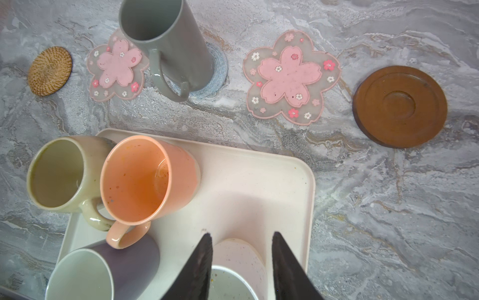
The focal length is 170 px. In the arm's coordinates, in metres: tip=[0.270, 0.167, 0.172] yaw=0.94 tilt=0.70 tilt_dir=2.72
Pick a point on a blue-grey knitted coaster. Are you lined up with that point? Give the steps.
Blue-grey knitted coaster: pixel (217, 75)
Where the gripper would land if lowered vertically: (257, 207)
Offset right in the picture ~ -0.061 m
Offset up in the picture ~ 0.203 m
Picture right, in the arm's axes = (cos(yaw), sin(yaw)) = (cos(0.94), sin(0.94)) = (0.590, 0.808)
Picture up, in the arm's axes = (-sin(yaw), cos(yaw)) = (-0.808, 0.590)
Move = offset right * picture right + offset up * picture up = -0.061 * (0.590, 0.808) + 0.203 * (-0.808, 0.590) = (-0.200, 0.070) m
New position = tip + move = (0.270, 0.167) + (-0.200, 0.070) = (0.070, 0.237) m
Length of the move = sqrt((-0.200)**2 + 0.070**2) = 0.212 m
Lined up (within 0.02 m)? 0.212 >= 0.02, so no
